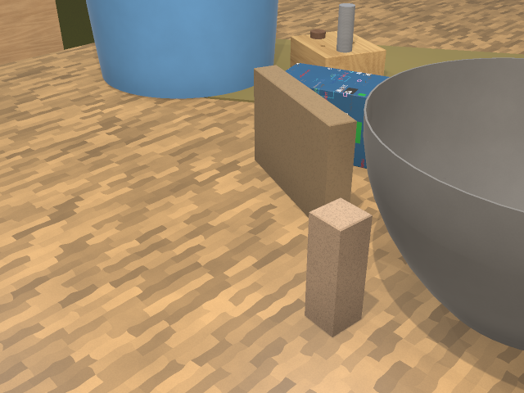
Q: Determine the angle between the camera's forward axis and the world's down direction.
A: about 59°
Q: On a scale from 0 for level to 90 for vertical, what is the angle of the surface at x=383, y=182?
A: about 79°
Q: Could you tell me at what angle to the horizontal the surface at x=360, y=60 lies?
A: about 90°
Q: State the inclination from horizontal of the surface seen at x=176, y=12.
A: about 87°
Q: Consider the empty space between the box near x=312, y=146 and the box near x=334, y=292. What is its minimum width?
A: about 80 millimeters
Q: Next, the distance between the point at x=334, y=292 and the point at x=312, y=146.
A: about 143 millimeters
